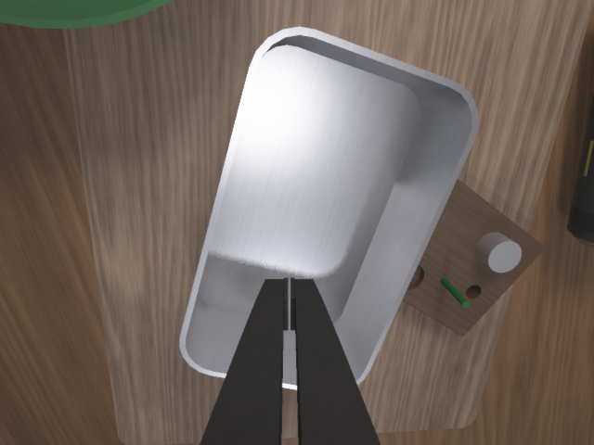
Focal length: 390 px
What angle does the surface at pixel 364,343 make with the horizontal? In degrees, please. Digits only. 90
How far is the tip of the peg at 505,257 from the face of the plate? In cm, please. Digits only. 1.5
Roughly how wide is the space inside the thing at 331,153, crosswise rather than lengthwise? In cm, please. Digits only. 9.8
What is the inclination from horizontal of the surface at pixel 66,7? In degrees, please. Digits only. 63
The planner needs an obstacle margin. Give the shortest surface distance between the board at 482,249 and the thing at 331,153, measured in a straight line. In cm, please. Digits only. 0.4
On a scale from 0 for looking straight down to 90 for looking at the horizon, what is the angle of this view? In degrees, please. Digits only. 22
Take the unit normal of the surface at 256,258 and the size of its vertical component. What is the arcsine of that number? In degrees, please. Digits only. 90
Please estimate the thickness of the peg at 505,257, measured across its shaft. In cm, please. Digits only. 2.1
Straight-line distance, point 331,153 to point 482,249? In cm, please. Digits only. 11.1
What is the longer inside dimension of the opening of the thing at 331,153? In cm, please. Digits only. 16.7
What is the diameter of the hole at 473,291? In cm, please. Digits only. 1.1
